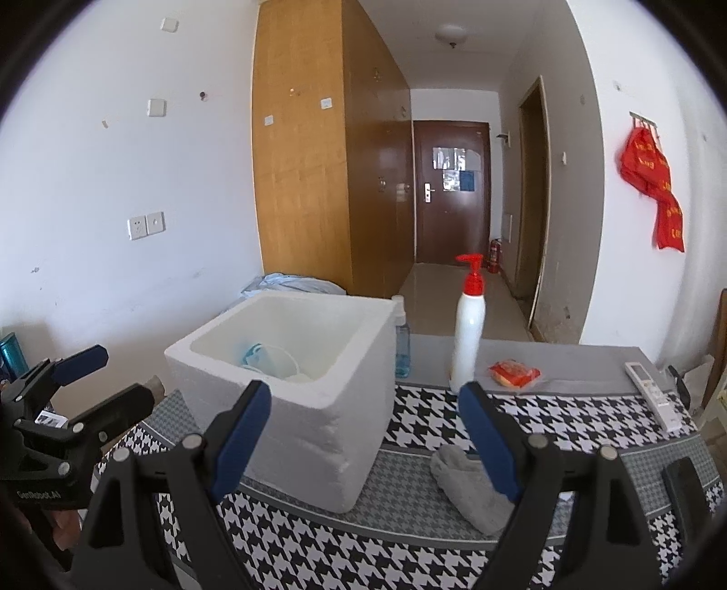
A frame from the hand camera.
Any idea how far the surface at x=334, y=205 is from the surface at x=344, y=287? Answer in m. 0.450 metres
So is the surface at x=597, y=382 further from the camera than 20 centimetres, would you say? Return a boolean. True
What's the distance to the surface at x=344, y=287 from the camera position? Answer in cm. 153.6 centimetres
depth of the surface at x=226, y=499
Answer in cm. 22.4 centimetres
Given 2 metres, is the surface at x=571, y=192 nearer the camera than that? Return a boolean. True
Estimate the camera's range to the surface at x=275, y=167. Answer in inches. 53.5 inches
